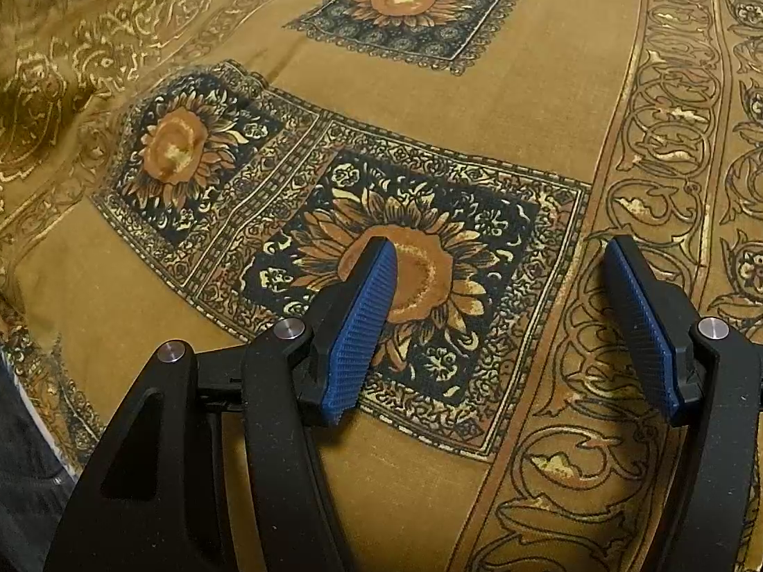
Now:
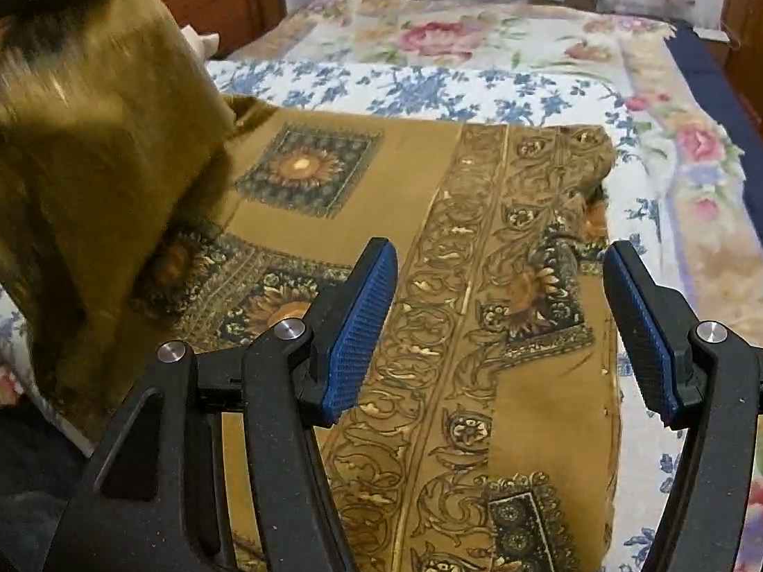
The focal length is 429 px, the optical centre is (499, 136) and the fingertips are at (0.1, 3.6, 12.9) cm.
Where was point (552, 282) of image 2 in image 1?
out of view
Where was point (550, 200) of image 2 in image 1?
out of view
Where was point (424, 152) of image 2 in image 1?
out of view
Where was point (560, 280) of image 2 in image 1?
out of view
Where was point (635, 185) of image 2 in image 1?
out of view
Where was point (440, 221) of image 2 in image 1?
[651, 96]
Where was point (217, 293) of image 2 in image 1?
[247, 203]
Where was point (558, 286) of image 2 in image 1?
out of view
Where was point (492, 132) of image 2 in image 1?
out of view
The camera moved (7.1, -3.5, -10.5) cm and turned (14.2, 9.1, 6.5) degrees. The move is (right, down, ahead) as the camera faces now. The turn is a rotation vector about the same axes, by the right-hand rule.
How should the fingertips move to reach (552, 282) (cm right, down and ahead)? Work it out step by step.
Match in image 1: out of view, so can't triangulate
Depth by eye ≈ 21.6 cm
Right of the camera ≈ 2.8 cm
Down from the camera ≈ 7.7 cm
Offset = (right, down, depth) − fingertips = (2.8, 7.7, 21.6) − (0.1, 3.6, 12.9) = (2.7, 4.1, 8.7) cm
Between the fingers? no
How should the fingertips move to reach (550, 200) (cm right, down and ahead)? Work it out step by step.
Match in image 1: out of view, so can't triangulate
Depth by eye ≈ 27.7 cm
Right of the camera = (x − centre x) × depth ÷ focal length = (550 − 499) × 27.7 ÷ 429 = 3.3 cm
Down from the camera = (y − centre y) × depth ÷ focal length = (200 − 136) × 27.7 ÷ 429 = 4.1 cm
Offset = (right, down, depth) − fingertips = (3.3, 4.1, 27.7) − (0.1, 3.6, 12.9) = (3.2, 0.5, 14.8) cm
Between the fingers? no
